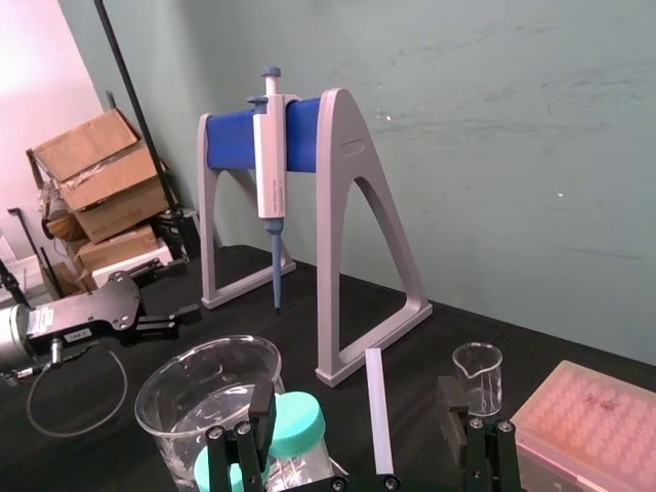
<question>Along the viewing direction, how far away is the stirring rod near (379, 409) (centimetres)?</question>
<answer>16.5 cm</answer>
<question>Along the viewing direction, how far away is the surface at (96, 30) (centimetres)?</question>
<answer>187.5 cm</answer>
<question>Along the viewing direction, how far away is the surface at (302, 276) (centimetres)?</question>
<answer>65.9 cm</answer>
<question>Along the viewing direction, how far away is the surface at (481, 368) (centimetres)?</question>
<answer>34.8 cm</answer>
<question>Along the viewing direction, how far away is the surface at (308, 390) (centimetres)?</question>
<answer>41.0 cm</answer>
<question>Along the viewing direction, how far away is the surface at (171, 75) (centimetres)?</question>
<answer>143.0 cm</answer>
